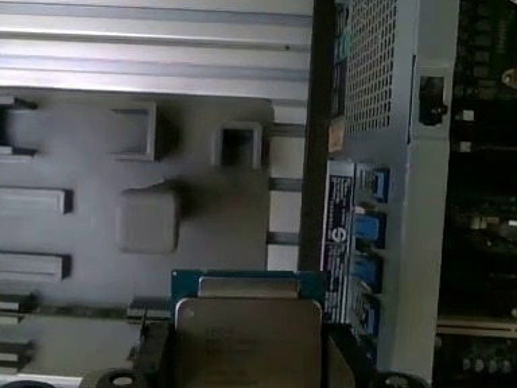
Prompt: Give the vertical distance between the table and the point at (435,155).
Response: Its height is 0.169 meters.

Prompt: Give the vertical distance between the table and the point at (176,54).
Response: Its height is 0.000 meters.

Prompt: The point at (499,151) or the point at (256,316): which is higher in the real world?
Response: The point at (256,316) is higher.

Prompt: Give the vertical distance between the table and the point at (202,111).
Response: It's 0.000 meters up.

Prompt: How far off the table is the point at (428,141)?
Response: It's 0.169 meters up.

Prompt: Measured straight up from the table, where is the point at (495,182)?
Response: It's 0.016 meters up.

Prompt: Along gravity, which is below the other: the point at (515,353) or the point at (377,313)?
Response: It's the point at (515,353).

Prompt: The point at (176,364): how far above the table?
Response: It's 0.231 meters up.

